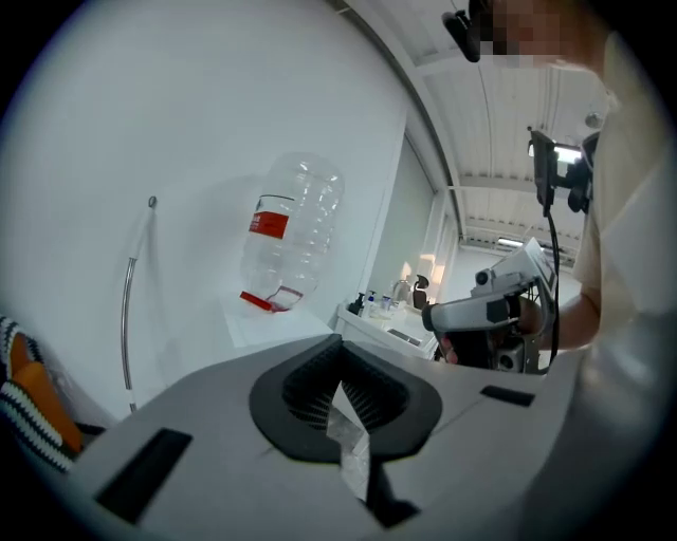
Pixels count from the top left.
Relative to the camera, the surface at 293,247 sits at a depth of 0.42 metres.
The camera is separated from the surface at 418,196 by 1.83 metres.
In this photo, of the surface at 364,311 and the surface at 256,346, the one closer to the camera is the surface at 256,346.
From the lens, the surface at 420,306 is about 1.75 metres away.
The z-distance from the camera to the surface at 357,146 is 0.74 metres.
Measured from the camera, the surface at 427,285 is 2.00 metres away.
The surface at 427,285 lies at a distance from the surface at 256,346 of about 2.19 metres.
